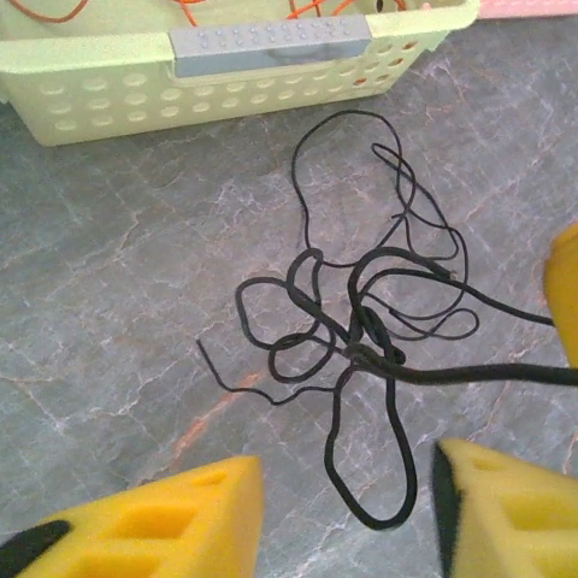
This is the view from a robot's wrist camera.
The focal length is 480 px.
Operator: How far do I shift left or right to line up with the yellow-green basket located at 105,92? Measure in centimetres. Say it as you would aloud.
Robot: Ten centimetres to the left.
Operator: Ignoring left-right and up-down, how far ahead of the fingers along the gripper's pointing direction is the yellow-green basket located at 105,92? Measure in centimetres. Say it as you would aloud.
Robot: Thirteen centimetres.
